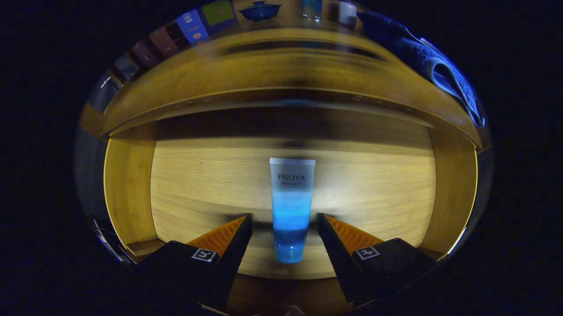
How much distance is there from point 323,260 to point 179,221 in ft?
0.736

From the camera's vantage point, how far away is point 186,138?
0.571 feet

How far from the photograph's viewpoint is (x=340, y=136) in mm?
165

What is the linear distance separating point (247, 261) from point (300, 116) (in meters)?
0.241

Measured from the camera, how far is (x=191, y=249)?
0.065 m

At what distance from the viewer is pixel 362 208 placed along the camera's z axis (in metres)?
0.155

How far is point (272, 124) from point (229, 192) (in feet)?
0.356

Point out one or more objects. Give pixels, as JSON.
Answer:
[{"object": "dark blue lidded bowl", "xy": [261, 11]}, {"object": "glass", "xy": [311, 9]}, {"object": "wooden drawer", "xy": [127, 184]}, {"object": "white cup", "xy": [347, 13]}, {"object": "blue towel", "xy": [426, 61]}]

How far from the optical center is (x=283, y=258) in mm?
131

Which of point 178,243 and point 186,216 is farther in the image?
point 186,216

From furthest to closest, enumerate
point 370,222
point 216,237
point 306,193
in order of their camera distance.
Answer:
point 370,222
point 306,193
point 216,237

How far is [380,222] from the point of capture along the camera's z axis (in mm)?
151

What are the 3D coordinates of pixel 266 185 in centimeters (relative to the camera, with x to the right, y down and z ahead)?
(-2.1, 2.8, 16.2)

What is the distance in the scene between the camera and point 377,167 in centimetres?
15.9

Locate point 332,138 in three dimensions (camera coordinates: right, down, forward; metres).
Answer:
(0.058, -0.035, 0.165)

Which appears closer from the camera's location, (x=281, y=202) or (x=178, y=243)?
(x=178, y=243)

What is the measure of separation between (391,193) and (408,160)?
0.219 ft

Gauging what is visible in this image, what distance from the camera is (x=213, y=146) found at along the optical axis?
171mm
